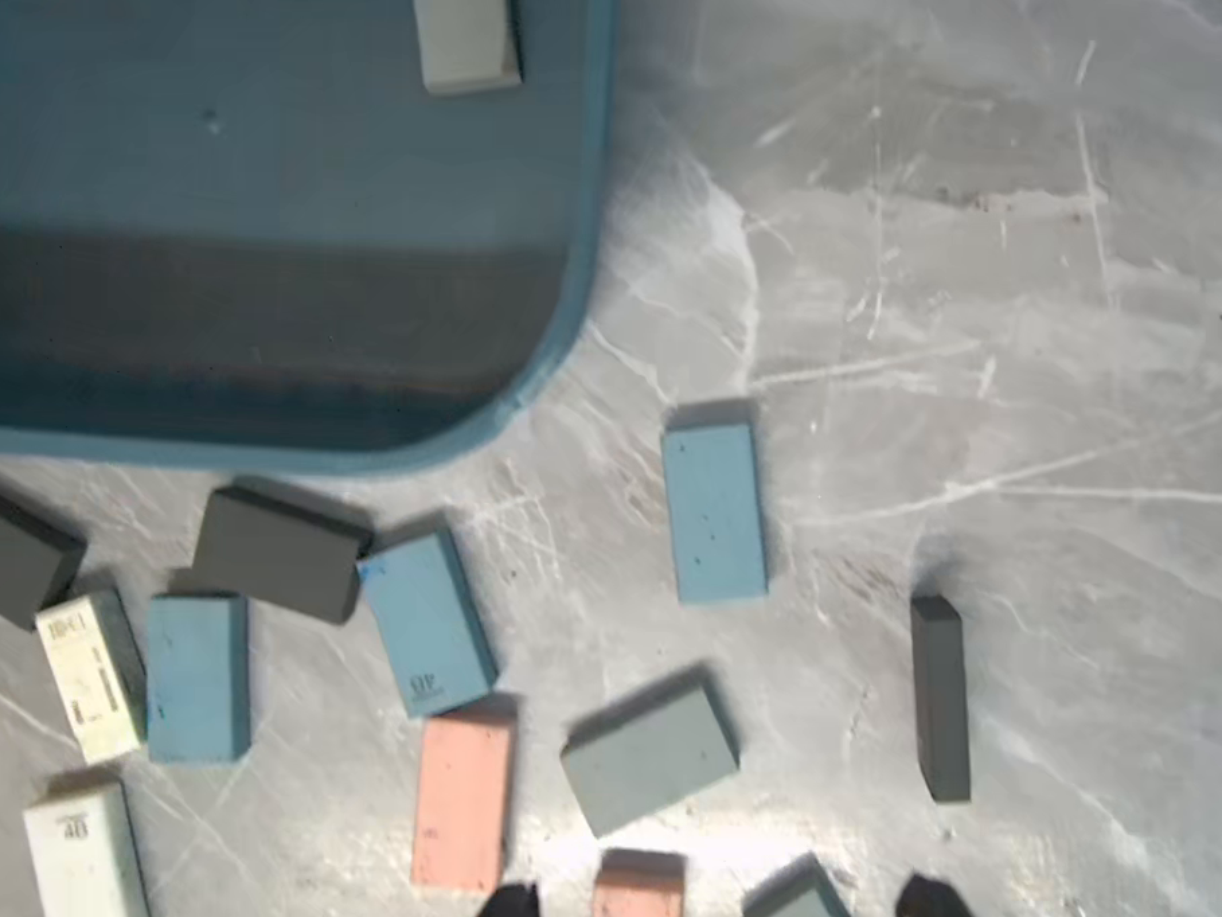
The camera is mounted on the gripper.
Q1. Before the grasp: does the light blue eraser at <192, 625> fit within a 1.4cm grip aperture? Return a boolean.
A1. False

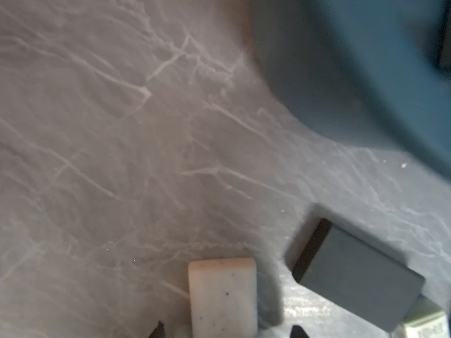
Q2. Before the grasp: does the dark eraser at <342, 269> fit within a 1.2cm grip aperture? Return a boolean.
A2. False

